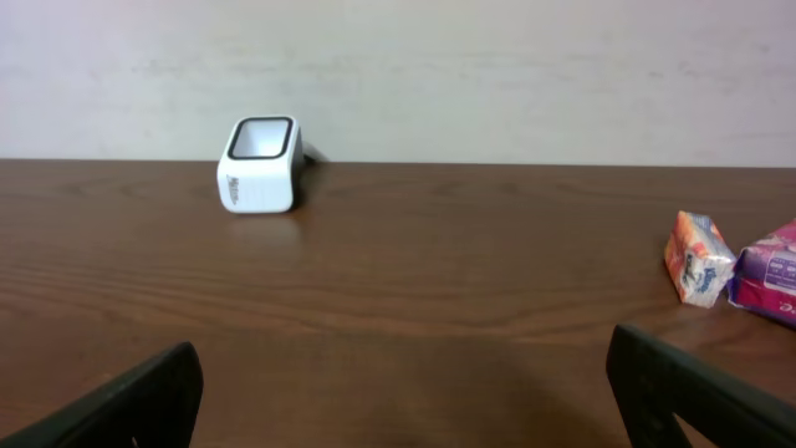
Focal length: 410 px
(1) What lateral correction lines the TCP up with the red-pink pack seen at (764, 281)? Give it in cm. A rough figure will do.
Solution: 29 centimeters to the right.
(2) Teleop check — nudging the hand 30 centimeters forward, would it still be short of the red-pink pack seen at (764, 281)? Write 1 for yes and 0 for no.
Solution: 0
